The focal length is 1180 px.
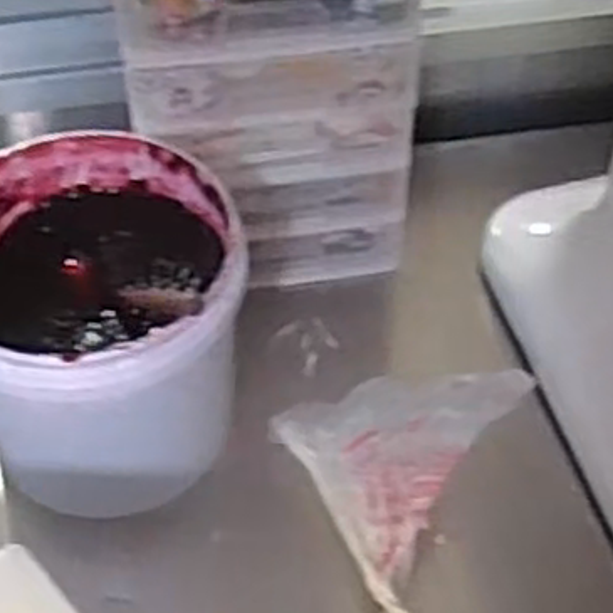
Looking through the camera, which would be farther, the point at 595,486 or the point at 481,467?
the point at 481,467

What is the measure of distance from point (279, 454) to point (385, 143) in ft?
0.769

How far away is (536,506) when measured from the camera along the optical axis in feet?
3.337

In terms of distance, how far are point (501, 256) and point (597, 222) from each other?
8.8cm

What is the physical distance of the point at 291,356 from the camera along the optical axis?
0.880 m

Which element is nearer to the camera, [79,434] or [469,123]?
[79,434]

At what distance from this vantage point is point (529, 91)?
1.033 m

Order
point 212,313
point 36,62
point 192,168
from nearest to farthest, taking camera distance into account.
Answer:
point 212,313 → point 192,168 → point 36,62

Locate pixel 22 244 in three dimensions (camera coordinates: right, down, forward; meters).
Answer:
(-0.194, -0.043, 0.801)

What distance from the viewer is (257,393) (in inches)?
33.96

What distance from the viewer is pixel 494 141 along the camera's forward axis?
3.495 ft

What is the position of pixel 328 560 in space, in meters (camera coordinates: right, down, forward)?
(0.014, 0.166, 0.772)

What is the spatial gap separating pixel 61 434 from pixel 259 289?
246mm

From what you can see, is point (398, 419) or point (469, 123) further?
point (469, 123)

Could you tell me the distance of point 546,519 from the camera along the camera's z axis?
1012 mm

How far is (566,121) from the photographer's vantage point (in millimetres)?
1040

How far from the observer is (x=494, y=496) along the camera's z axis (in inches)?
40.34

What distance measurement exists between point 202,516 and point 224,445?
0.184ft

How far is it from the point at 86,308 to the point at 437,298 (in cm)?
41.5

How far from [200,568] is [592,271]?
1.140 ft

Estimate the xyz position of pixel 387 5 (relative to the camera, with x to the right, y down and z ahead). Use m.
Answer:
(0.052, -0.195, 0.761)

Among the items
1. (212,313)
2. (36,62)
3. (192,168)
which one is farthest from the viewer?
(36,62)

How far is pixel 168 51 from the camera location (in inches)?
29.74
